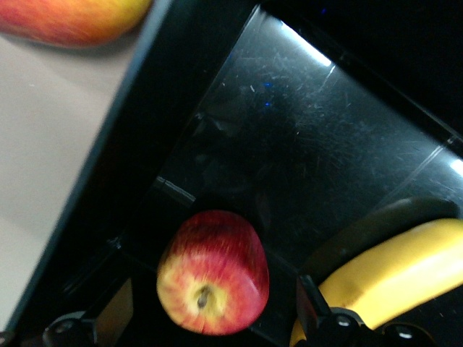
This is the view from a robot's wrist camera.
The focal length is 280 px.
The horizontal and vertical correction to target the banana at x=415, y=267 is 12.0 cm to the right and 0.7 cm up.
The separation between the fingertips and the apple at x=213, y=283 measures 0.8 cm.
